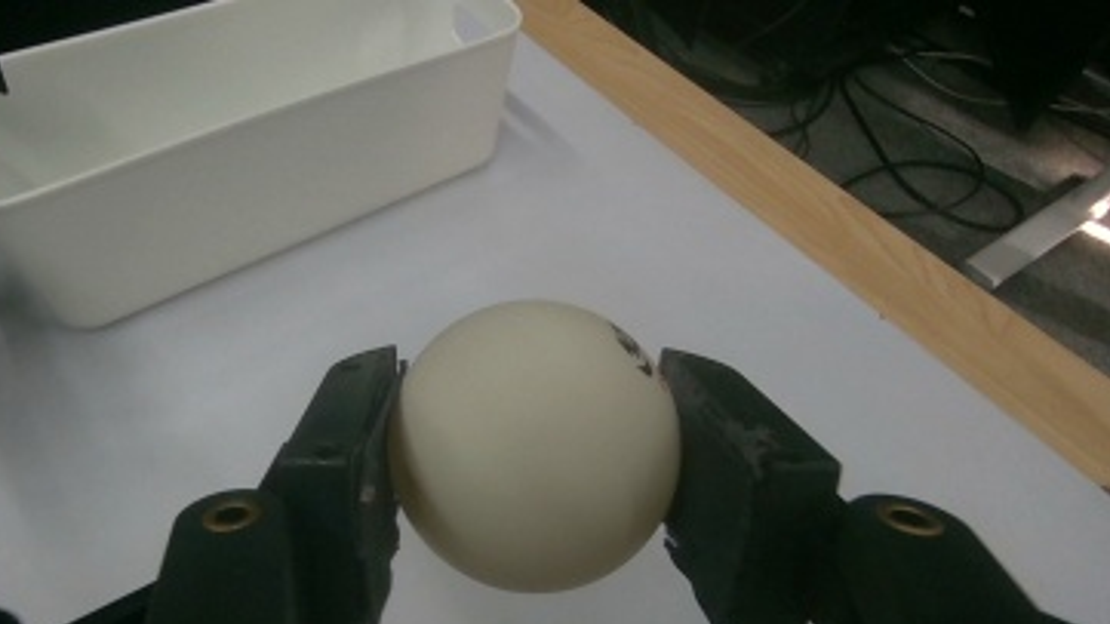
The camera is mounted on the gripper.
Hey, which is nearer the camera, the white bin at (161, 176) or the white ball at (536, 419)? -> white ball
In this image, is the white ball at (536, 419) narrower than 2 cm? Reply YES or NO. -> NO
